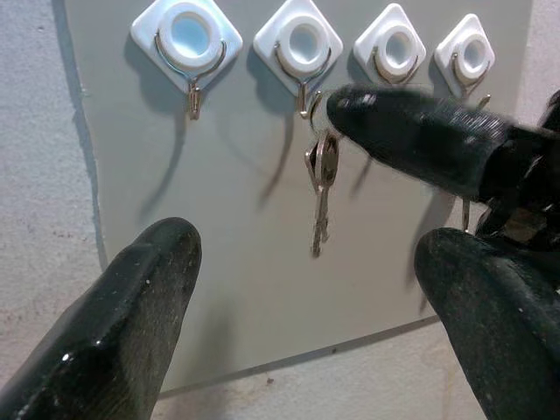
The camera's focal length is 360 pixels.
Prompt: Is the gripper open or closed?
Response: The gripper is open, with its black fingers spread apart.

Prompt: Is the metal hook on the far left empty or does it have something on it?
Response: Empty

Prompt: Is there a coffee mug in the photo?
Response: No, there is no coffee mug in the photo.

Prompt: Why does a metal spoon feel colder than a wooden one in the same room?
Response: Metal conducts heat away from your hand faster than wood does.

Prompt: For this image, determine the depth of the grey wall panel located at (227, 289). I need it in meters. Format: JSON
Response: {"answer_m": 0.198}

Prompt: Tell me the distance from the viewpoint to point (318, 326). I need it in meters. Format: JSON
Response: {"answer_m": 0.229}

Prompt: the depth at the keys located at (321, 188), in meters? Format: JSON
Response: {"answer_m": 0.203}

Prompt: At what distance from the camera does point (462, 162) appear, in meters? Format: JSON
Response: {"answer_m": 0.109}

